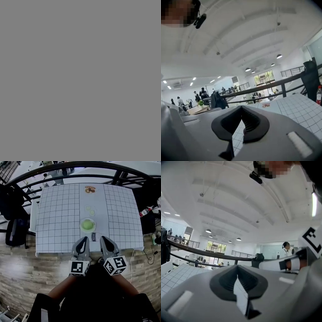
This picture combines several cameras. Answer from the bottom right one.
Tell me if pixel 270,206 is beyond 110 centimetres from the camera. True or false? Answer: True
